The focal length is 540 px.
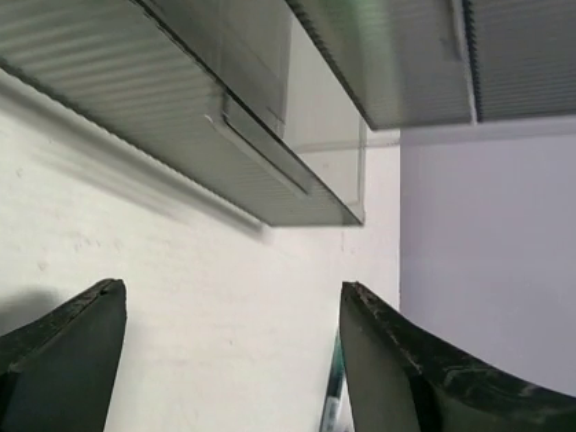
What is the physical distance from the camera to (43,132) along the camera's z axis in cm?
15.2

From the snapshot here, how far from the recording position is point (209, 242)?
24.2 cm

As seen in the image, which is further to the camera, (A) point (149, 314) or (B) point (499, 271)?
(B) point (499, 271)

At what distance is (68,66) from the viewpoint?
134 mm

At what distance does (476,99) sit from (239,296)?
0.142 meters

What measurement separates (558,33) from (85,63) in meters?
0.153

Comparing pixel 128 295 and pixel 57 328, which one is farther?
pixel 128 295

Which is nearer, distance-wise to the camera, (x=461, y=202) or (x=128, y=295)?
(x=128, y=295)

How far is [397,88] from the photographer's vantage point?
24.0 cm

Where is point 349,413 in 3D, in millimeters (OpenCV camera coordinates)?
(50, 161, 440)

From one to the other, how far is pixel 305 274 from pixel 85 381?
25.7 cm

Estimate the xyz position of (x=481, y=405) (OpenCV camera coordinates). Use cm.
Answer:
(2.3, 2.3, 6.6)

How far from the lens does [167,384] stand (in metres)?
0.207

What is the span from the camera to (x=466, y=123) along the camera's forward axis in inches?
10.47

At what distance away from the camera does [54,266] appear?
6.08 inches

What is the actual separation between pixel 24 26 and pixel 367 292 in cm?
10.1

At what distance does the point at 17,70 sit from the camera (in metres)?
0.139

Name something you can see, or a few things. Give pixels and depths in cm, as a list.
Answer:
- green-ended pen (331,425): 38.6 cm
- drawer fronts (165,62): 13.0 cm
